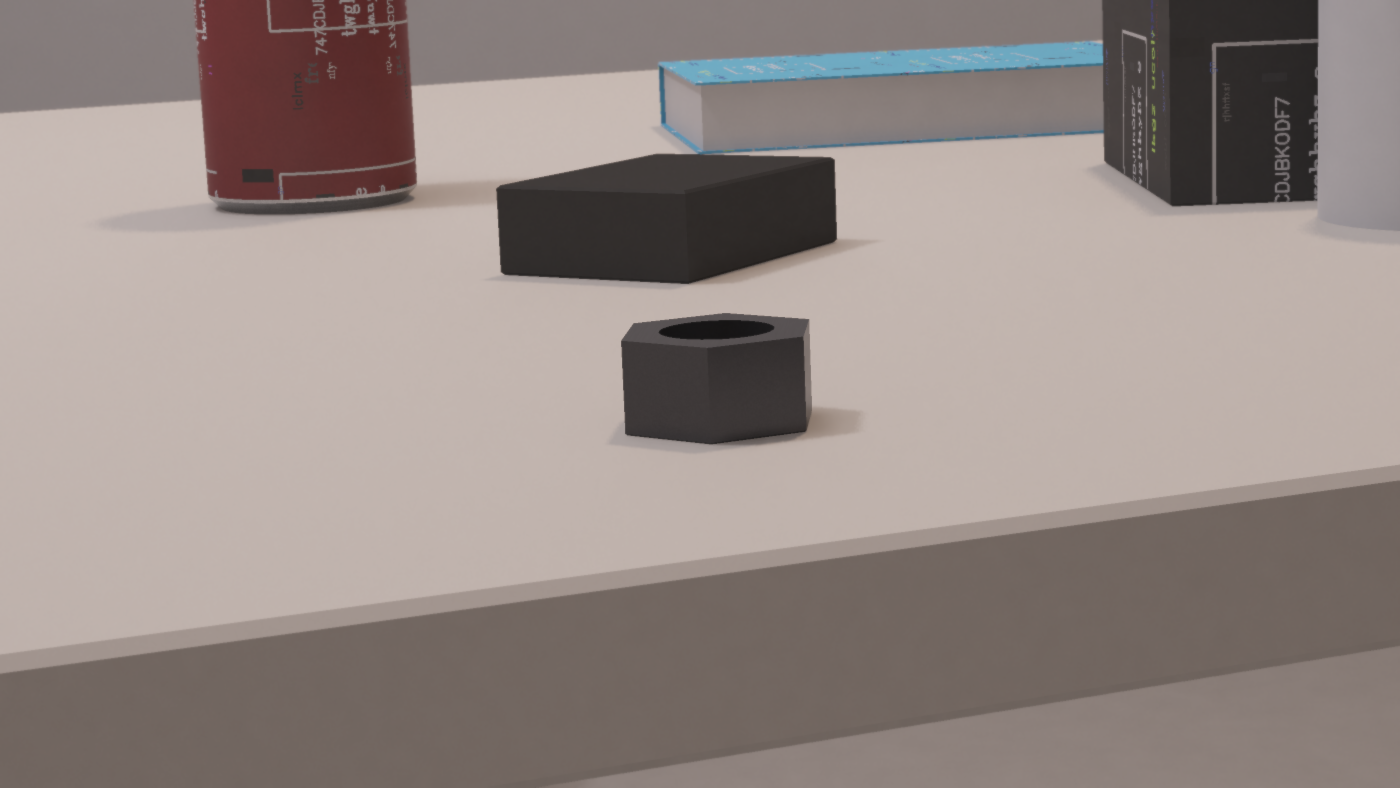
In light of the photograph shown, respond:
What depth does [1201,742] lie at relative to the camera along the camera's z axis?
283.9 cm

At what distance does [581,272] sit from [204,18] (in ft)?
0.718

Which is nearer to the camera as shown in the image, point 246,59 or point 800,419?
point 800,419

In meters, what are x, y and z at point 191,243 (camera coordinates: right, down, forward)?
(-0.145, -0.043, 0.758)

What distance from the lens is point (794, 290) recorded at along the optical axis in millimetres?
626

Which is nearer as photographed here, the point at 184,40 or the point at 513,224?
the point at 513,224

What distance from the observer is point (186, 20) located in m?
3.760

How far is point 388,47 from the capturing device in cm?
82.1

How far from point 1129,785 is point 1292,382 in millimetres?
2284

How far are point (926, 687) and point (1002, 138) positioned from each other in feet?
1.930

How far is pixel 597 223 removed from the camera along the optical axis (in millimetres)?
652

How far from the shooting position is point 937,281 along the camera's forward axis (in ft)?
2.071

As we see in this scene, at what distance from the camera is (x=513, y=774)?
14.70 inches

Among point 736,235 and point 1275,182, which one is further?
point 1275,182

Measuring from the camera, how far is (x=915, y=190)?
81.5 cm

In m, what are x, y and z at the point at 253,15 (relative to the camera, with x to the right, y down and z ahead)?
(-0.135, -0.115, 0.804)

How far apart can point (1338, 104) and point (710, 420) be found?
0.300 meters
